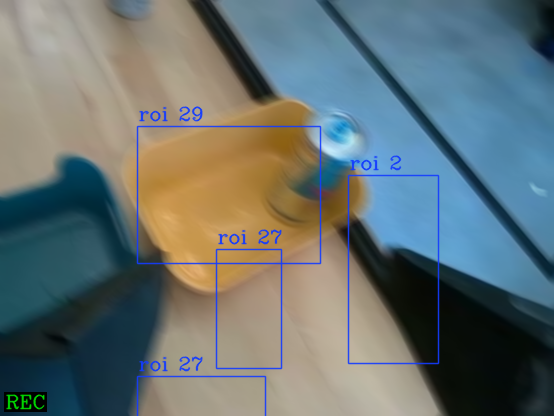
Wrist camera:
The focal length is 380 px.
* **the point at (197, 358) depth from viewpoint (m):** 0.337
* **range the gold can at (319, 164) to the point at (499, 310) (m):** 0.251
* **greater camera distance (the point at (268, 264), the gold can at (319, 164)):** point at (268, 264)
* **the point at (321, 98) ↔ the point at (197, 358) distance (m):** 1.530
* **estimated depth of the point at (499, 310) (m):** 0.075
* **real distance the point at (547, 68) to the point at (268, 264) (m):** 2.613
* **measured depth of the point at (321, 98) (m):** 1.706
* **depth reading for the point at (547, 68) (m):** 2.294
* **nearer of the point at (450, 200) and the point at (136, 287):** point at (136, 287)
